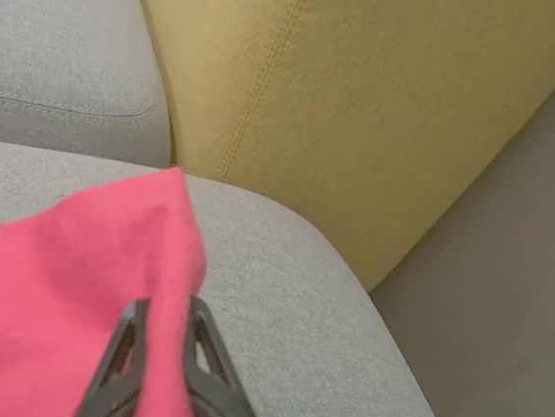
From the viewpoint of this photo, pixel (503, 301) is 0.553 meters away.
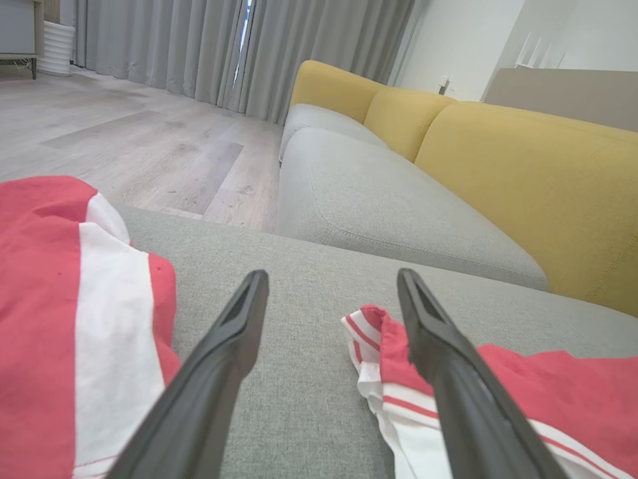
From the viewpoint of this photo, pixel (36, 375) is 0.133 meters away.
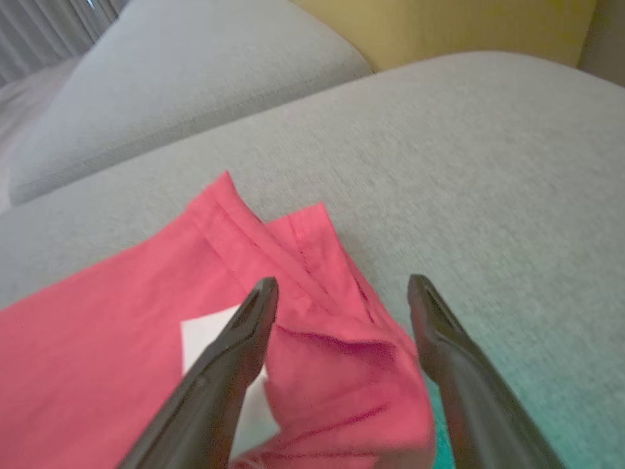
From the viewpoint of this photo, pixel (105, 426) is 0.106 meters away.
